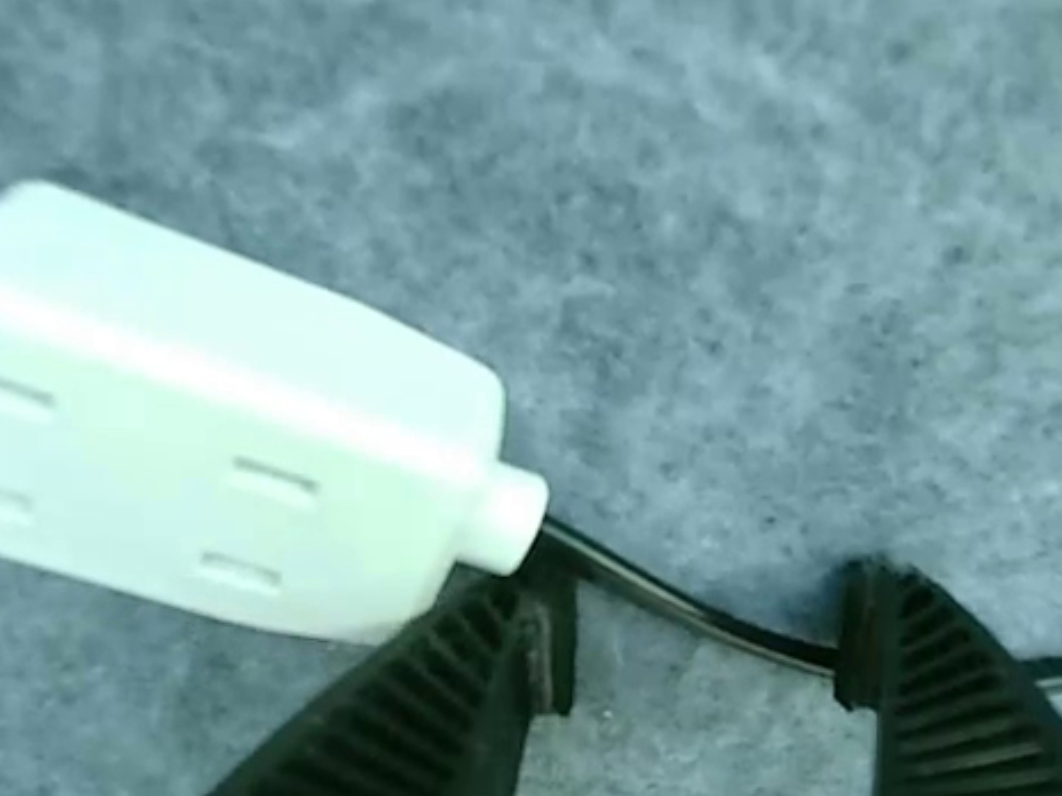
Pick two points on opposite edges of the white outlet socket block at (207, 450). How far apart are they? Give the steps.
Real size ≈ 3.3 cm
Edge pixels: (164, 601), (260, 265)
Size in the image = sqrt((260 - 164)^2 + (601 - 265)^2) = 349 px
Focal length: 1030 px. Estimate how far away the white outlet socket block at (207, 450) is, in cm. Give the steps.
Depth = focal length * real size / size in the image = 1030 * 3.3 / 349 = 9.7 cm
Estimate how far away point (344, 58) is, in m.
0.092
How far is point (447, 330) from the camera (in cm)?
10.4
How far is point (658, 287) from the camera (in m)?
0.102
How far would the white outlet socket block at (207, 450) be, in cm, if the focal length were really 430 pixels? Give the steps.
Depth = focal length * real size / size in the image = 430 * 3.3 / 349 = 4.1 cm
